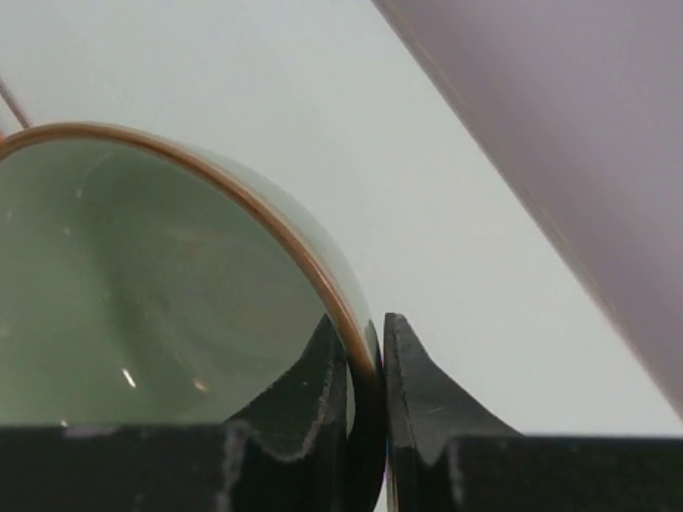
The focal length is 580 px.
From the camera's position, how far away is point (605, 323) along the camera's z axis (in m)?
0.446

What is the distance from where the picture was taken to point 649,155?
409mm

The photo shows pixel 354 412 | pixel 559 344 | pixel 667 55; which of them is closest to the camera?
pixel 354 412

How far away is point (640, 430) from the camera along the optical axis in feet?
1.359

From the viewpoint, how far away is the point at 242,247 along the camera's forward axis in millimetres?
191

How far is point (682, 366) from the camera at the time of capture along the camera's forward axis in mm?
461

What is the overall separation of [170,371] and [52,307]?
44 millimetres

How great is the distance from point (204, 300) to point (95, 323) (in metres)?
0.036

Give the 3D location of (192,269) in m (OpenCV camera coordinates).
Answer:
(-0.050, 0.004, 0.197)

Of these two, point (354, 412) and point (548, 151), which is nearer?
point (354, 412)

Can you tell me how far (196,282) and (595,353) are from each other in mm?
339

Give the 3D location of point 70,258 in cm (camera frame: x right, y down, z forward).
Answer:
(-8.5, 0.1, 18.6)

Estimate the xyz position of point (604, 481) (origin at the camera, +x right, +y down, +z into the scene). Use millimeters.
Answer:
(15, 13, 32)

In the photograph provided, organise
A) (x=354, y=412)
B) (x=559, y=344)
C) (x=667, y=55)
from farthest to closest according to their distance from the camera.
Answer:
(x=559, y=344) > (x=667, y=55) > (x=354, y=412)

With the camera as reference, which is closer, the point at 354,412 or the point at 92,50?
the point at 354,412

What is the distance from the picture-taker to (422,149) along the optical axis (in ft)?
1.489

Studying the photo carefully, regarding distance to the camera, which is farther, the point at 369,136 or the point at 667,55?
the point at 369,136

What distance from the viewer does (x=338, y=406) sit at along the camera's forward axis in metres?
0.096

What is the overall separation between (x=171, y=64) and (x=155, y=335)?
271 millimetres

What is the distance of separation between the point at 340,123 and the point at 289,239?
330 mm

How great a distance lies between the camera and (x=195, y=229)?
19.0 centimetres

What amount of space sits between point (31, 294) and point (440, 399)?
0.470ft

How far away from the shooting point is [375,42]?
48.3cm
